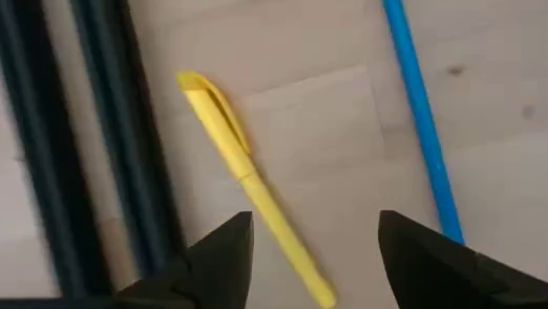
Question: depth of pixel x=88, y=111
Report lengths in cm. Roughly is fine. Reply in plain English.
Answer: Pixel x=88, y=111 sits about 19 centimetres away.

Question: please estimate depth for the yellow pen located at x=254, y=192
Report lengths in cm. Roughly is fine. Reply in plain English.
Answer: Somewhere near 16 centimetres.

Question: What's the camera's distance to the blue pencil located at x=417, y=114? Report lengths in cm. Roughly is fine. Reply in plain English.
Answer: The blue pencil located at x=417, y=114 sits about 14 centimetres away.

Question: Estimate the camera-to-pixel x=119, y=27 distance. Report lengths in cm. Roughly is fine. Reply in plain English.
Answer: Somewhere near 18 centimetres.

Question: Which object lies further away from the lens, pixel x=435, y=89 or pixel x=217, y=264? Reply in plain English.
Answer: I'd go with pixel x=435, y=89.

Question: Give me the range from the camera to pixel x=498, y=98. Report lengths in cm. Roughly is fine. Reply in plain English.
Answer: Estimated at 14 centimetres.

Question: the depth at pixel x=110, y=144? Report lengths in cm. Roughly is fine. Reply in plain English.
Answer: The depth is 17 centimetres.

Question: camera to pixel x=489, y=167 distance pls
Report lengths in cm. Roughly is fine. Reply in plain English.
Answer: 14 centimetres, roughly.

